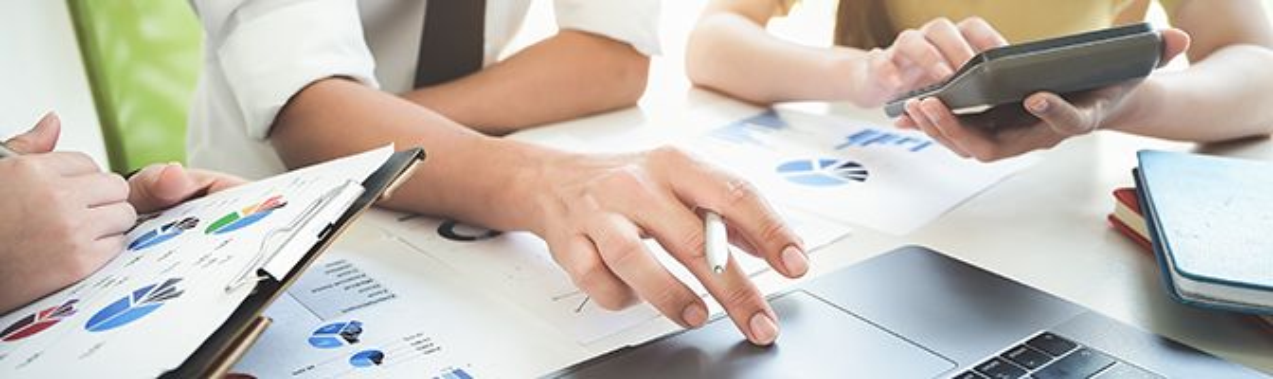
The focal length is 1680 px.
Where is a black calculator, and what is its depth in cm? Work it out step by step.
Pixel: (1044, 69)
Opposite edges: (885, 107), (1162, 42)
Apparent span = √((1162 − 885)² + (107 − 42)²) = 285 px
Actual span ≈ 17.8 cm
Depth = focal length × actual span / apparent span = 1680 × 17.8 / 285 = 104.9 cm
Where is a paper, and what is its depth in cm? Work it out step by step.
Pixel: (546, 277)
Opposite edges: (372, 220), (842, 235)
Apparent span = √((842 − 372)² + (235 − 220)²) = 470 px
Actual span ≈ 30.2 cm
Depth = focal length × actual span / apparent span = 1680 × 30.2 / 470 = 107.9 cm
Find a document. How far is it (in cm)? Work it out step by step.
Pixel: (847, 167)
Opposite edges: (677, 141), (1029, 163)
Apparent span = √((1029 − 677)² + (163 − 141)²) = 353 px
Actual span ≈ 26.3 cm
Depth = focal length × actual span / apparent span = 1680 × 26.3 / 353 = 125.2 cm
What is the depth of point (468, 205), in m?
1.139
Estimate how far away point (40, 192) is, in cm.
99.0
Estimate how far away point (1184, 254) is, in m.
0.958
